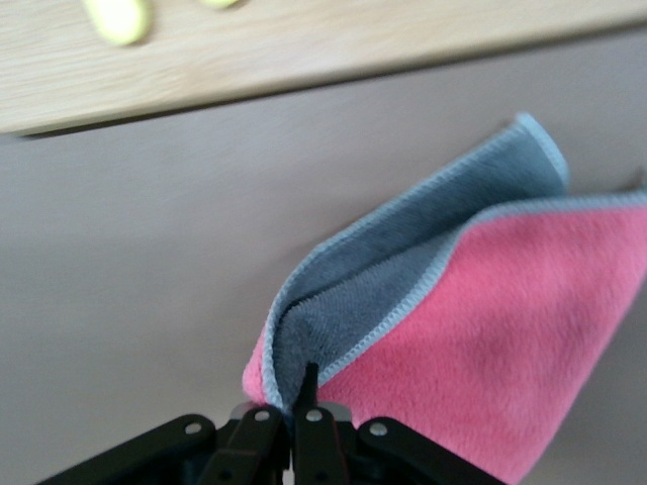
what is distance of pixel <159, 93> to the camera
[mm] Around 175 millimetres
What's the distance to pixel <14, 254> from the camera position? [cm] Around 21 centimetres
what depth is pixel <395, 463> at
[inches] Around 4 inches
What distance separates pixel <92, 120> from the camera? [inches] Around 7 inches
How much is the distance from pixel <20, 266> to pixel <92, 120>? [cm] Around 10 centimetres
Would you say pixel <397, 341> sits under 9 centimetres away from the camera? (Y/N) N
